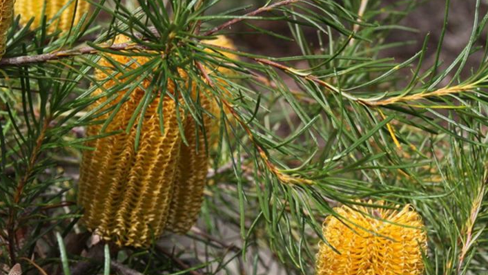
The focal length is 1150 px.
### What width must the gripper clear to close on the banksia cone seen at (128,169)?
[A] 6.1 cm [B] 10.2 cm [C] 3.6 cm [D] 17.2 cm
A

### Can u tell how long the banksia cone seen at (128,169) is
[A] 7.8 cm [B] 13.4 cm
B

